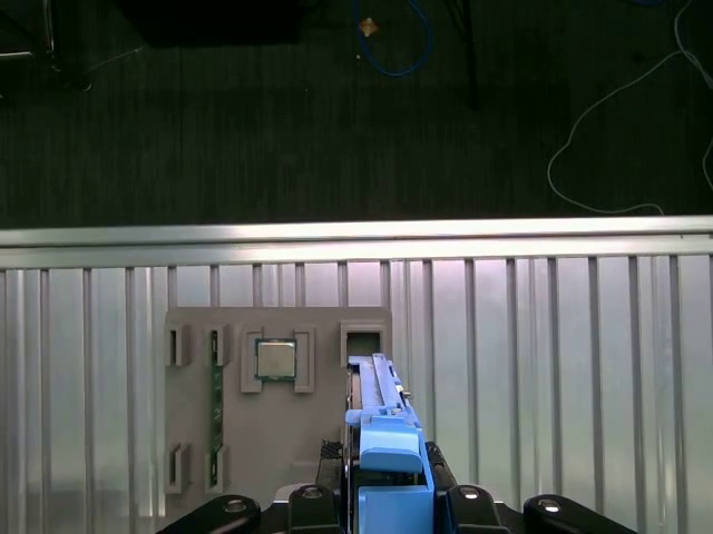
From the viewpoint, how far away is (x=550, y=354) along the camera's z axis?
1.365 feet

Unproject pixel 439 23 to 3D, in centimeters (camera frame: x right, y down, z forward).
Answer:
(23.6, -70.9, 124.6)

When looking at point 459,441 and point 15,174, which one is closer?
point 459,441

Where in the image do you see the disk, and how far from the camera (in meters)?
(383, 428), 0.127 meters

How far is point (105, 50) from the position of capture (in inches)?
47.81

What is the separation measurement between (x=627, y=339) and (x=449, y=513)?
39.6 cm

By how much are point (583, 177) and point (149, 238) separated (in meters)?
1.217

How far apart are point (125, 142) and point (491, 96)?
3.402 ft

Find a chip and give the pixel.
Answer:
[275, 358]

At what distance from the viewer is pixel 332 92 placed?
48.47 inches

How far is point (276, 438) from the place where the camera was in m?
0.397

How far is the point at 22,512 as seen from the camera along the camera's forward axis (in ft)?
1.316

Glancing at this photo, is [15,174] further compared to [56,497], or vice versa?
[15,174]

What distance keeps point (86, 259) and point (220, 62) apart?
3.311 ft

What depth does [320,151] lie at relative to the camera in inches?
48.30

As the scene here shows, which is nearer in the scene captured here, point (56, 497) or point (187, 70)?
point (56, 497)

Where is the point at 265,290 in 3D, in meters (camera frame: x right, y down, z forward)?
(-0.084, 0.017, 0.410)

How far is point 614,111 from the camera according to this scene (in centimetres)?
126.1

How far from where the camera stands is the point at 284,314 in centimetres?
40.0
